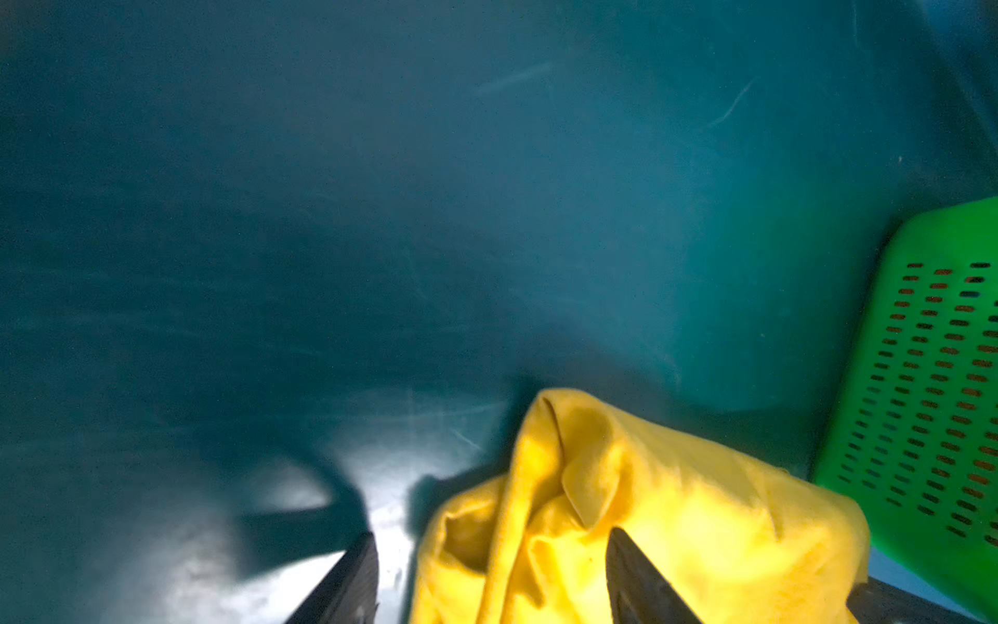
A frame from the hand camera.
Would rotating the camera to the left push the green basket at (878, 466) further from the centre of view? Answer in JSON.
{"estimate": "yes"}
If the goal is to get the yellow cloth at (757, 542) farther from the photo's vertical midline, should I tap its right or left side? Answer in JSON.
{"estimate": "left"}
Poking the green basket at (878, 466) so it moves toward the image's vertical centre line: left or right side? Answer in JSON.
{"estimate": "right"}
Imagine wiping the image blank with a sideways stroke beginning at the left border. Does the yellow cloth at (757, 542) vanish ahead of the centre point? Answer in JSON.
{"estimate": "no"}
